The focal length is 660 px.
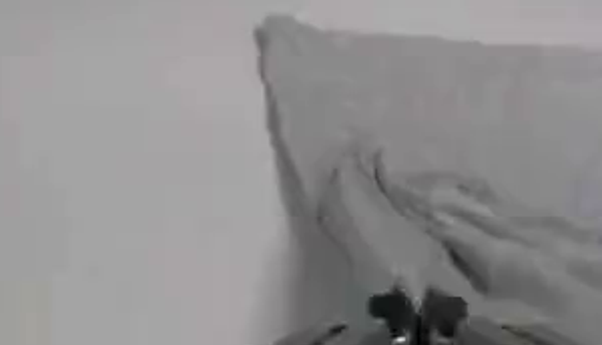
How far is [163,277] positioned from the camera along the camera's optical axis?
276 millimetres

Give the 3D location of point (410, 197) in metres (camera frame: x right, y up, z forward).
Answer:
(0.051, -0.012, 0.302)

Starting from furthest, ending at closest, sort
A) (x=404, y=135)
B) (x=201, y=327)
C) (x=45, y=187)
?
(x=404, y=135), (x=45, y=187), (x=201, y=327)

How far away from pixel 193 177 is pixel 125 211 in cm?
3.9

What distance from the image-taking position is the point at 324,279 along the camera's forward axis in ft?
0.92

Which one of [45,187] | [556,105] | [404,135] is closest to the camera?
[45,187]

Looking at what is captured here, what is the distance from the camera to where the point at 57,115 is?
36.3 centimetres

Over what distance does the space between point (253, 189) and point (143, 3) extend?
231 mm

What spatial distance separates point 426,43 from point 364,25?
52 millimetres

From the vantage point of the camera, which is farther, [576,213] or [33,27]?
[33,27]

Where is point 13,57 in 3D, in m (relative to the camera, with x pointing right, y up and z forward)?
(-0.169, 0.069, 0.410)

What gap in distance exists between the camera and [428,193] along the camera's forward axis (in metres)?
0.31

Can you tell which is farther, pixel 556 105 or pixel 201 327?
pixel 556 105

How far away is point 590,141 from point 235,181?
0.22 meters

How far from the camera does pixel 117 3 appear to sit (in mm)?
487

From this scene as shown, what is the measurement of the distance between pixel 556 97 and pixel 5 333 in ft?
1.15

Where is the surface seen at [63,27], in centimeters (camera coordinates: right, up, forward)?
(-15.4, 9.5, 44.9)

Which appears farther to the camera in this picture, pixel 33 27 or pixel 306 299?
pixel 33 27

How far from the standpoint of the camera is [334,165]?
33.8 centimetres

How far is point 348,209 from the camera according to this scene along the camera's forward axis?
0.29 metres

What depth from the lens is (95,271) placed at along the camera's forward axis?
0.28 m

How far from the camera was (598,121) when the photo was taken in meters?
0.41

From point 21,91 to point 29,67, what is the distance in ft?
0.09
